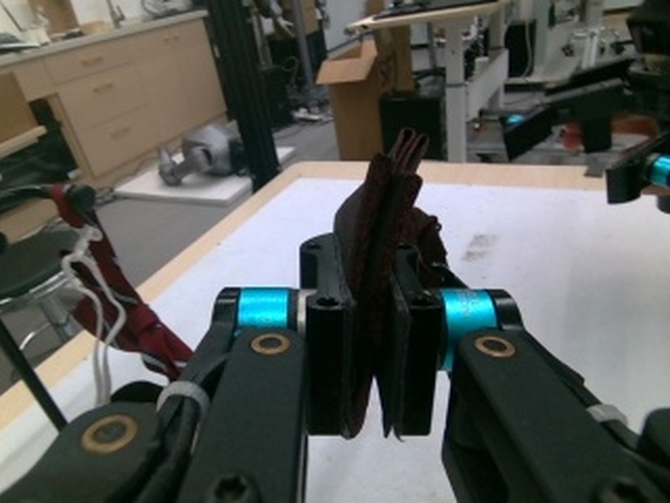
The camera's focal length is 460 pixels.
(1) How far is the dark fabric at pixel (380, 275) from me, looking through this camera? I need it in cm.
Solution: The camera sees the dark fabric at pixel (380, 275) at a depth of 9.0 centimetres.
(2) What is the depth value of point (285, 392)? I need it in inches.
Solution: Point (285, 392) sits 2.4 inches from the camera.
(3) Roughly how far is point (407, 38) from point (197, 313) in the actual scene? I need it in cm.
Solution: Measured point to point, point (407, 38) and point (197, 313) are 222.3 centimetres apart.
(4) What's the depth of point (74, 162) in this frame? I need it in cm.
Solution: The range from the camera to point (74, 162) is 253.2 centimetres.
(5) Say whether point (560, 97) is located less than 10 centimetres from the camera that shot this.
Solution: No.
